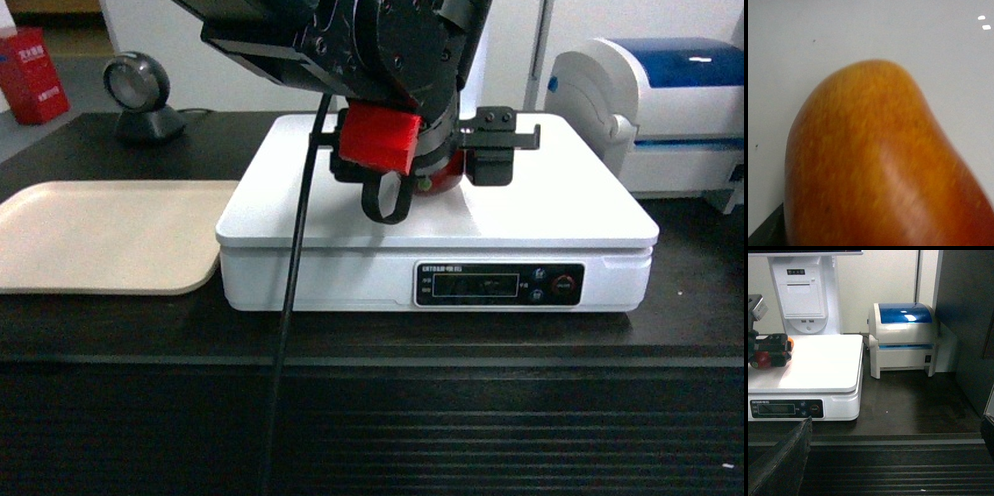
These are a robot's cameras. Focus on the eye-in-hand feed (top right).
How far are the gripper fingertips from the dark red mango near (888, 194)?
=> 1.7 inches
